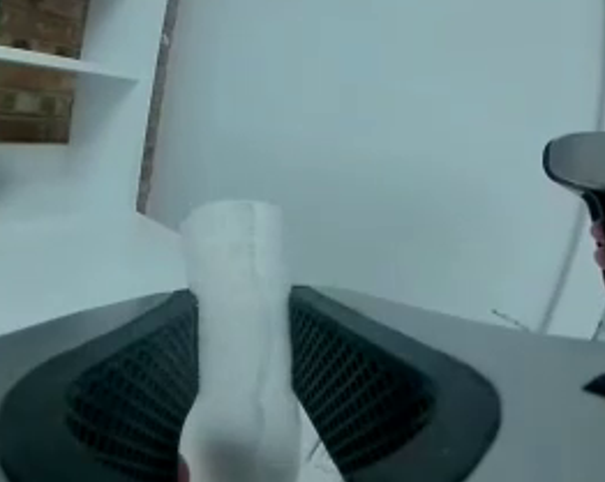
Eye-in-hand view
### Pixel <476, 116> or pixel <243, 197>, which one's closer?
pixel <476, 116>

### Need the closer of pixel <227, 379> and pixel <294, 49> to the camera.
pixel <227, 379>

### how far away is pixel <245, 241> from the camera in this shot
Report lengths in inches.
4.2

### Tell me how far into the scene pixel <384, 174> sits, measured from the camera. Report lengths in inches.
27.6

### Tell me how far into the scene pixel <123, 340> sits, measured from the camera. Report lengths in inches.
2.9

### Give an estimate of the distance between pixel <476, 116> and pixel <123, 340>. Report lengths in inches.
27.2

